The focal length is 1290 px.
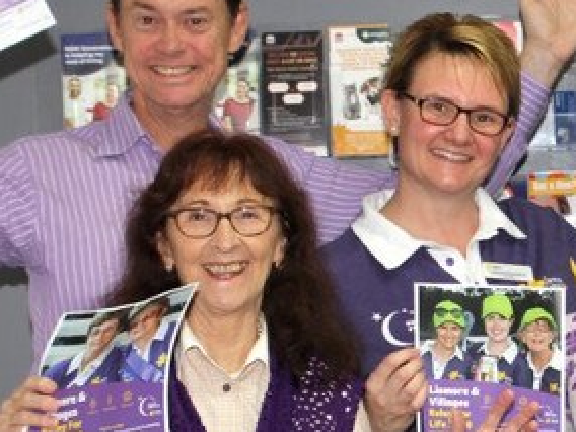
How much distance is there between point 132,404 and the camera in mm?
2265

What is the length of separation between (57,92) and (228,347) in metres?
1.78

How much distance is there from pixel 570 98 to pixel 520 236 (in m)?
1.15

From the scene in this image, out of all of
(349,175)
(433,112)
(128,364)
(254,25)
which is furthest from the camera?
(254,25)

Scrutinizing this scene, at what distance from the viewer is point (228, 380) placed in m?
2.47

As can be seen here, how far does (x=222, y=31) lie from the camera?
10.4ft

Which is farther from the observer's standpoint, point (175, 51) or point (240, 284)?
point (175, 51)

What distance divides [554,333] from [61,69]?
2054 millimetres

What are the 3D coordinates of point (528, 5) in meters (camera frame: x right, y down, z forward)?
(0.67, -0.59, 3.58)

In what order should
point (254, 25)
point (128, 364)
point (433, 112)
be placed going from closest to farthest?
point (128, 364) → point (433, 112) → point (254, 25)

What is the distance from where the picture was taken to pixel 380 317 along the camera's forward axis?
8.87 feet

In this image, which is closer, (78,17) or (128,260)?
(128,260)

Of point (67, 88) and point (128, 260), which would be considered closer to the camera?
point (128, 260)

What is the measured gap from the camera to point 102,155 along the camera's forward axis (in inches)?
123

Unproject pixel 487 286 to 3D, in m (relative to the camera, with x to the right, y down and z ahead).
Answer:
(0.40, 0.14, 2.57)

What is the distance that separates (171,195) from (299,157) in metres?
0.82

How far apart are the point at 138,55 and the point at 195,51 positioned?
14 centimetres

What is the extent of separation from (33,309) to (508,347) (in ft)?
3.94

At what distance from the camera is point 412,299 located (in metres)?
2.71

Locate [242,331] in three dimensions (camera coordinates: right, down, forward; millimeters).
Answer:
(-88, 224, 2500)

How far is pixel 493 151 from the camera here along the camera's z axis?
9.13 feet

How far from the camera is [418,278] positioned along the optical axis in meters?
2.74

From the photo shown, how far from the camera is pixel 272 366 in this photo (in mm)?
2474
